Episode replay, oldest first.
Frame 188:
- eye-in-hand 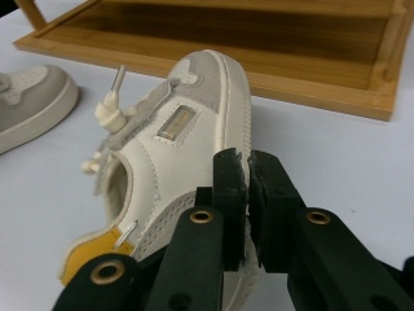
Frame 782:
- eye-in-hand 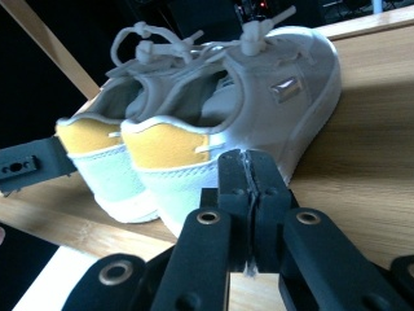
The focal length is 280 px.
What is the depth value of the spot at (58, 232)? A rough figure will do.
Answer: 20 cm.
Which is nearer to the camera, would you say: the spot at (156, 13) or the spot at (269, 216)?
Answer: The spot at (269, 216).
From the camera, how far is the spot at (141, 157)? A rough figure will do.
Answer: 11 cm.
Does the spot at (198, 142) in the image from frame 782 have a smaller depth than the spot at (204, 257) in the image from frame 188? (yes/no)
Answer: No.
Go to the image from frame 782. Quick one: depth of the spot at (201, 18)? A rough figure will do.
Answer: 154 cm.
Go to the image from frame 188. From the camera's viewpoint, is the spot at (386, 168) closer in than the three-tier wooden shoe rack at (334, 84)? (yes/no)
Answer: Yes.
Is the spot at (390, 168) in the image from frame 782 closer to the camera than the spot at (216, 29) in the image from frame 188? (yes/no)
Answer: Yes.
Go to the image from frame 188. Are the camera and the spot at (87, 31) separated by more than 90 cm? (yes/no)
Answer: No.
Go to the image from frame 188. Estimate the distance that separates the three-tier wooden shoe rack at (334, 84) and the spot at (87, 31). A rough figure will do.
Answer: 33 cm.
